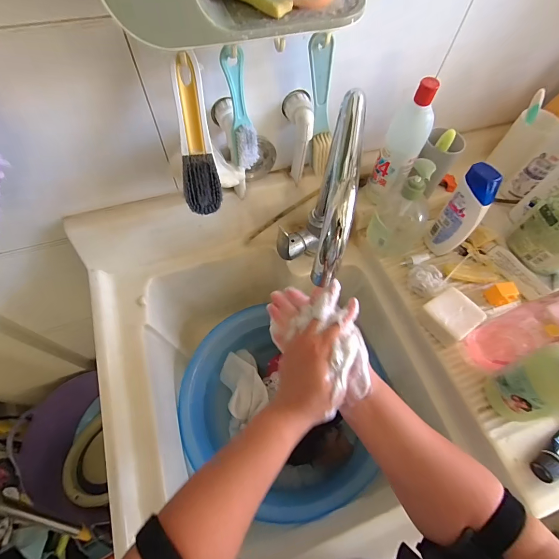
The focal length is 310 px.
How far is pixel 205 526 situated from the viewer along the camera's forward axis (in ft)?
0.85

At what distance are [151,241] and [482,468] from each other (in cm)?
55.3

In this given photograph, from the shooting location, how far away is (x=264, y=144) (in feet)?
1.65

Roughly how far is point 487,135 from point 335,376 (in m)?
0.69

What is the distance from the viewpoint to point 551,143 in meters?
0.51

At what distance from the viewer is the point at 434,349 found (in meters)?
0.48

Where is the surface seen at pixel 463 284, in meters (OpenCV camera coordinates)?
(0.318, 0.009, 0.541)

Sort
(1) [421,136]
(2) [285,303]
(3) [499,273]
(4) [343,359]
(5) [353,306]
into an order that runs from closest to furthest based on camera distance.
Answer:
(4) [343,359] → (5) [353,306] → (2) [285,303] → (1) [421,136] → (3) [499,273]

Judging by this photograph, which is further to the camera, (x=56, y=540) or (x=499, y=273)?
(x=56, y=540)

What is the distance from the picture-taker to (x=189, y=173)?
393mm

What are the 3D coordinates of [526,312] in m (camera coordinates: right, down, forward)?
(0.367, 0.050, 0.464)

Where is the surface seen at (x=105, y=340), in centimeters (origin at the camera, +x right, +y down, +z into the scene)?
(-27.0, 9.5, 48.7)

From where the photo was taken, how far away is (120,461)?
16.30 inches

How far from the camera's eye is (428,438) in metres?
0.31

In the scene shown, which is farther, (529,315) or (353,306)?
(529,315)

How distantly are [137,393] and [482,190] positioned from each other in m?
0.58

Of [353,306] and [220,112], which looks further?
[220,112]

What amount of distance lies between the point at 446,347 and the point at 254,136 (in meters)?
0.41

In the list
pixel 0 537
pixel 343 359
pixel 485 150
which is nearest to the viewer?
pixel 343 359

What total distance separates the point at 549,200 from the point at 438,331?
10.18 inches

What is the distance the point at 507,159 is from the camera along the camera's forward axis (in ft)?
1.94

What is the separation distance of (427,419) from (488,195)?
0.36m

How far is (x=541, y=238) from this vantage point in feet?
1.65
